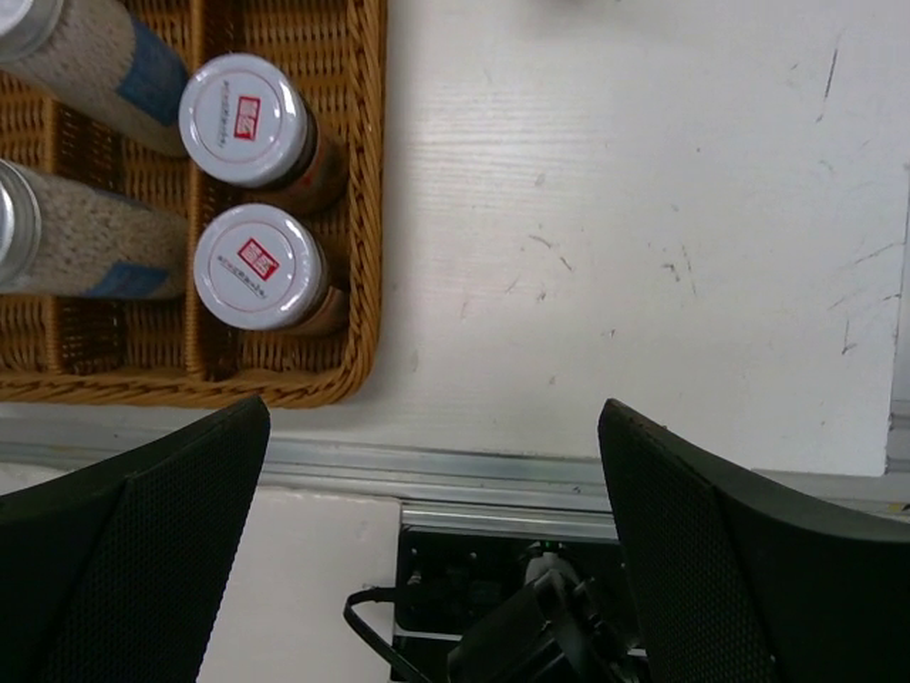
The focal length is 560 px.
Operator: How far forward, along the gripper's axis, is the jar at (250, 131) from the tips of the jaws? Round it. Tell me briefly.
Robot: 17 cm forward.
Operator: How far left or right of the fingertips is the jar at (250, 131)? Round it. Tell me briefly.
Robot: About 9 cm left, I think.
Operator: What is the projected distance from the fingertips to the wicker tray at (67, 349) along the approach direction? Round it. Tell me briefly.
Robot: It's 13 cm.
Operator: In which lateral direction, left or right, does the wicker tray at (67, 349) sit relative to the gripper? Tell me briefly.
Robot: Pretty sure it's left.
